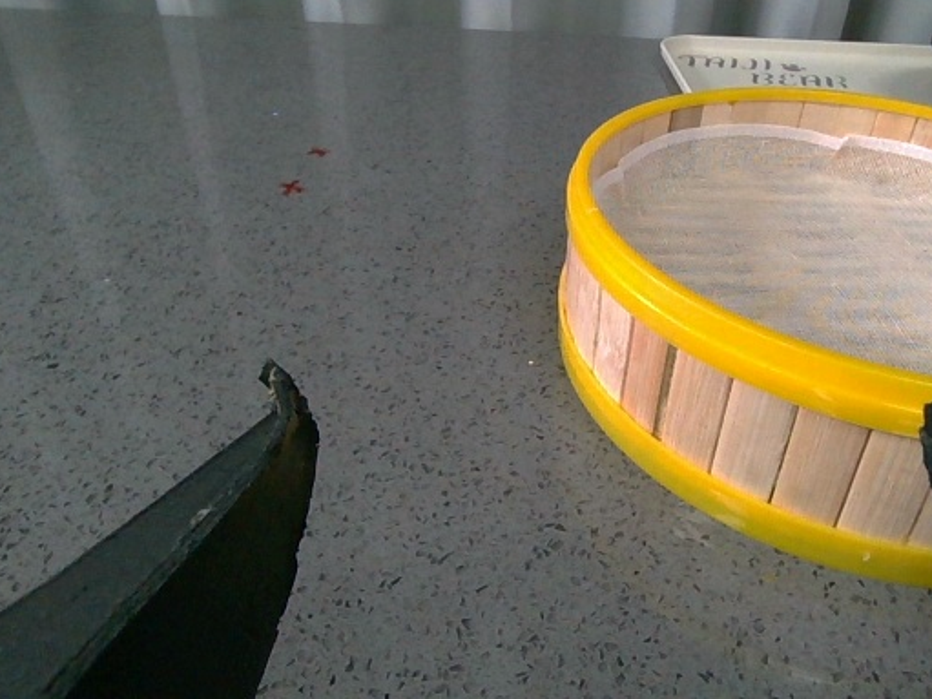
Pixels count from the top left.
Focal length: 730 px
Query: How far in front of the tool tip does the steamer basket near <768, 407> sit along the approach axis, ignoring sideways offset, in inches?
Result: Approximately 2.7 in.
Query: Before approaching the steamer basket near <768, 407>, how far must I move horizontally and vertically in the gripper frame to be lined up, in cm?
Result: 4.8 cm right, 5.9 cm down.
